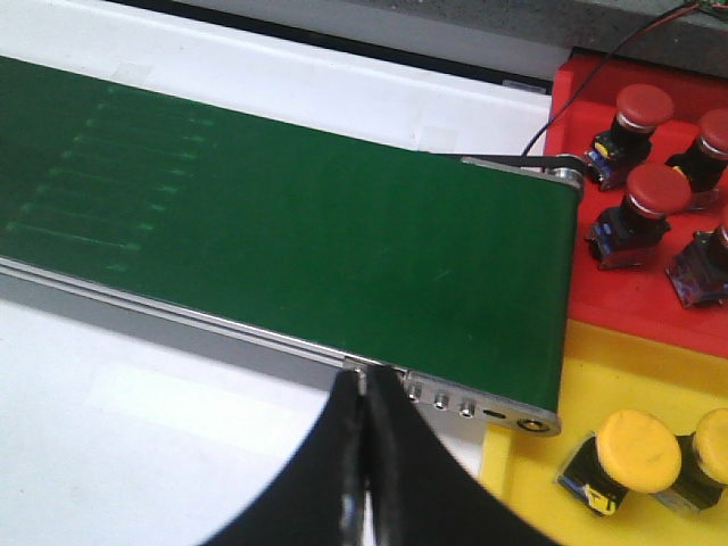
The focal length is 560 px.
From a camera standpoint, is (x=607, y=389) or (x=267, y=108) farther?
(x=267, y=108)

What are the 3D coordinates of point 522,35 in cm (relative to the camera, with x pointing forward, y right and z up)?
(45.6, 13.1, 18.1)

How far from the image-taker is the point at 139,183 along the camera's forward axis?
0.350 m

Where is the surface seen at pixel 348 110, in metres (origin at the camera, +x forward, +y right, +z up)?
(0.484, -0.010, 0.129)

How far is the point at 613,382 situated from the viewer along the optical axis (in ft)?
1.180

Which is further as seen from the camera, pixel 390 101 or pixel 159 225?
pixel 390 101

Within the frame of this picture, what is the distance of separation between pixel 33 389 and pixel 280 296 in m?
0.174

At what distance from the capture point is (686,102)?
469 millimetres

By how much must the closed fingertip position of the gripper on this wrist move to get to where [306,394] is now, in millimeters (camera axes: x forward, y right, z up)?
(238, -37, -53)

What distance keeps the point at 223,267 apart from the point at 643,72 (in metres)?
0.370

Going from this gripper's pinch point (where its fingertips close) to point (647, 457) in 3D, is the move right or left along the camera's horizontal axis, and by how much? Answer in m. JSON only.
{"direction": "right", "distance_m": 0.129}

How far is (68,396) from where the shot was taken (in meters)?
0.349

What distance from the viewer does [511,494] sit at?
1.065ft

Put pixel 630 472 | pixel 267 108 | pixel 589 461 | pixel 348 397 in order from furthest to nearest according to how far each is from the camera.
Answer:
pixel 267 108 → pixel 589 461 → pixel 630 472 → pixel 348 397

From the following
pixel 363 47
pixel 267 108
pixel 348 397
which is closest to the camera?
pixel 348 397

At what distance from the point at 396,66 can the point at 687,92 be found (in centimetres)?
24.3

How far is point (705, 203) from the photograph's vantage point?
1.388ft

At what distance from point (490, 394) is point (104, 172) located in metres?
0.267

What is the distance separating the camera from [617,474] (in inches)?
10.20

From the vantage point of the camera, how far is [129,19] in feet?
1.782

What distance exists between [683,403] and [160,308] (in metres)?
0.320

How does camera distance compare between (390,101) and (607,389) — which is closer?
(607,389)

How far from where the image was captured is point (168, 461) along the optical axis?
33.0 cm

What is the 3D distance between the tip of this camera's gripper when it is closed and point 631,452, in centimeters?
19.7

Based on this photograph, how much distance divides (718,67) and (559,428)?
325mm

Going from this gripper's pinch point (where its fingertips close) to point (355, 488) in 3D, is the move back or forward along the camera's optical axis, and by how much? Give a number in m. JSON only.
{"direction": "back", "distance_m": 0.042}

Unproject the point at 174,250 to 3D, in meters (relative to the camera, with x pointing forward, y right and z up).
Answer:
(0.325, -0.107, 0.005)
